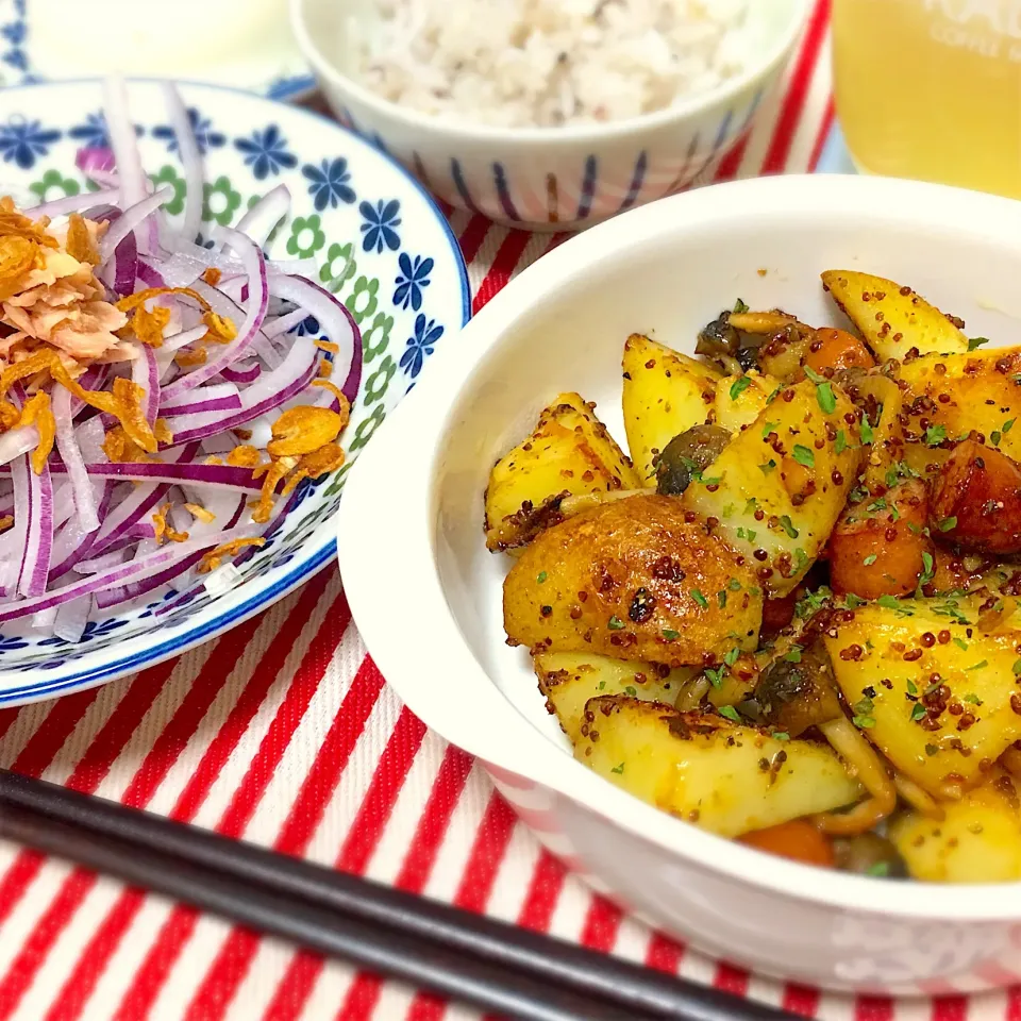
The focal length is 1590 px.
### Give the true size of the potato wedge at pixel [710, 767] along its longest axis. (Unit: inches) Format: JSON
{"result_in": 2}

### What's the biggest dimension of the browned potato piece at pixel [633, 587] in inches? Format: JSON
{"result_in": 2}

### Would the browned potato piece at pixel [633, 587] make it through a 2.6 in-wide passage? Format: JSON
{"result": true}

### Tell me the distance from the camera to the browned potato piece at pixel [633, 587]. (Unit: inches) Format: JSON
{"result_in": 12}

